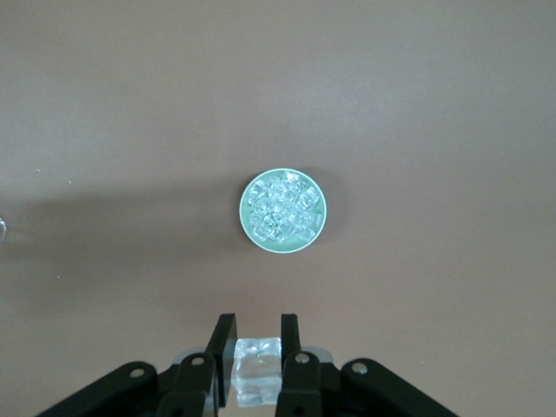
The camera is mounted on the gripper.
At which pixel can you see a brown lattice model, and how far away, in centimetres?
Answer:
not visible
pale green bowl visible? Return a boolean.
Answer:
true
